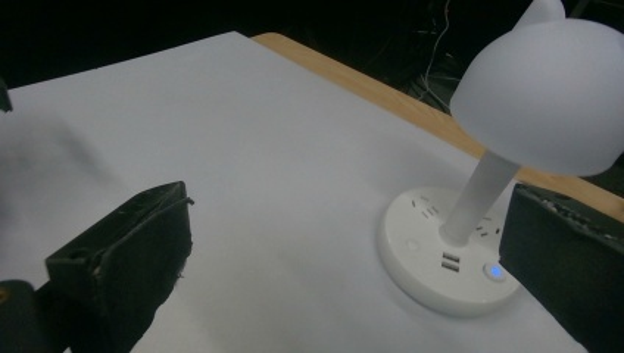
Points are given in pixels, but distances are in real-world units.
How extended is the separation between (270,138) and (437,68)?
1.932 m

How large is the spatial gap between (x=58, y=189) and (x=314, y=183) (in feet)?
0.814

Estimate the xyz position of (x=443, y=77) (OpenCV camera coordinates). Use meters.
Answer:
(0.813, -0.609, 1.960)

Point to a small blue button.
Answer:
[495,271]

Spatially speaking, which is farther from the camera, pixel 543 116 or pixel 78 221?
pixel 78 221

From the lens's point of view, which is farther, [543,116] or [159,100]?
[159,100]

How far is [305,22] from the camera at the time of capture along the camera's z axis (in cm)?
148.4

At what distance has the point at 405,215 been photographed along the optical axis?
0.279 m

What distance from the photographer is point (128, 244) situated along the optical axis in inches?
2.44

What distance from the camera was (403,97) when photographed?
1.707ft

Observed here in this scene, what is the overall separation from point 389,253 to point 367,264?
0.088 ft

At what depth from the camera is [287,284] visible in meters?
0.256

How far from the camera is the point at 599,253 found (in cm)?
6.2

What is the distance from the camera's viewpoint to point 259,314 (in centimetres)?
23.8

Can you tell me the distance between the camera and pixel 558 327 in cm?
24.8

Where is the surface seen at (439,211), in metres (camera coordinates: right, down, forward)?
(0.114, 0.031, 0.285)

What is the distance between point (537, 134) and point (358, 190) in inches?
7.55

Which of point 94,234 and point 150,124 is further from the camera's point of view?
point 150,124
